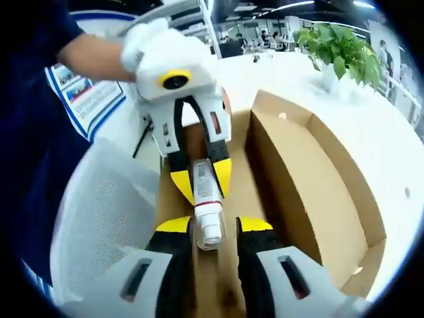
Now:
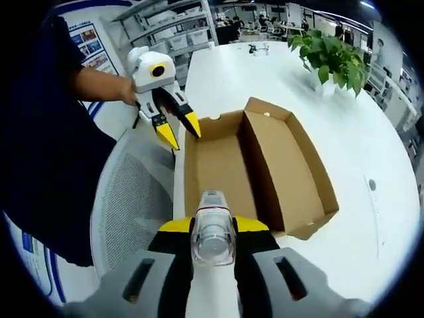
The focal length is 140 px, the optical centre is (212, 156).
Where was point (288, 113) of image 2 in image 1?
[309, 114]
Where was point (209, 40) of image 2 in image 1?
[213, 55]
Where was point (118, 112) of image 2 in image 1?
[121, 129]
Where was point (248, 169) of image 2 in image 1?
[261, 194]
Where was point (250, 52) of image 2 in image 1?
[254, 61]
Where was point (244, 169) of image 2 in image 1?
[255, 195]
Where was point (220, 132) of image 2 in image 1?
hidden
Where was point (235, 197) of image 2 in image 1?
hidden
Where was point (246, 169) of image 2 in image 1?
[257, 194]
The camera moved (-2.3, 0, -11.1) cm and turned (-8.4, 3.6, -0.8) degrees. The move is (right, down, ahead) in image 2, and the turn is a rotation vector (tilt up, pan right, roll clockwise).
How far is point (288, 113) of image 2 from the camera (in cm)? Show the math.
Same point in image 1: (309, 114)
Lens distortion: too large to triangulate
Estimated depth ≈ 35.5 cm
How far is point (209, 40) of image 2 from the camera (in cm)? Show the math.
Same point in image 1: (213, 55)
Lens distortion: too large to triangulate
Estimated depth ≈ 164.4 cm
